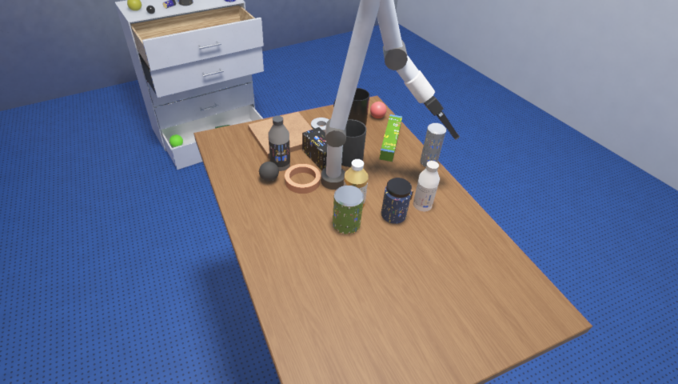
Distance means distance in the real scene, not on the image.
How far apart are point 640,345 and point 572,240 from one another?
0.61 m

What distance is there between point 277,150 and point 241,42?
1354 millimetres

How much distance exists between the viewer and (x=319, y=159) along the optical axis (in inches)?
50.30

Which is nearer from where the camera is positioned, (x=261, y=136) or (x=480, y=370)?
(x=480, y=370)

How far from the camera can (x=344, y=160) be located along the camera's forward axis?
129.9cm

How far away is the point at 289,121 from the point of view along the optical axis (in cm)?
143.4

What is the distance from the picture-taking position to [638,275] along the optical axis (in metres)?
2.23

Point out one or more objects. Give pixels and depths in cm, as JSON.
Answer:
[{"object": "box", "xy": [390, 138], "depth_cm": 136.7}, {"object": "bottle", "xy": [427, 187], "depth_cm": 113.3}, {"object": "can", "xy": [432, 143], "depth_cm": 126.2}]

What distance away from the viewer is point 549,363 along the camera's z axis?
186.6 cm

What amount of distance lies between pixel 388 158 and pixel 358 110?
199mm

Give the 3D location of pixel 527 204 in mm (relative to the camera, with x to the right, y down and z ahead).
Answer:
(1116, 73, 2576)

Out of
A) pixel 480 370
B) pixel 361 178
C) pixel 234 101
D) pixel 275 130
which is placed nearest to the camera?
pixel 480 370

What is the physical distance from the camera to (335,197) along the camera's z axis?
1.06 metres

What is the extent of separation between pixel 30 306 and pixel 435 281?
1.86 meters

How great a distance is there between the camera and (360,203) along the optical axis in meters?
1.05

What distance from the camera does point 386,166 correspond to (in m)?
1.33

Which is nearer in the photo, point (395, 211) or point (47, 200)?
point (395, 211)

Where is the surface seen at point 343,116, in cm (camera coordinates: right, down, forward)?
(1.1, -18.8, 108.1)
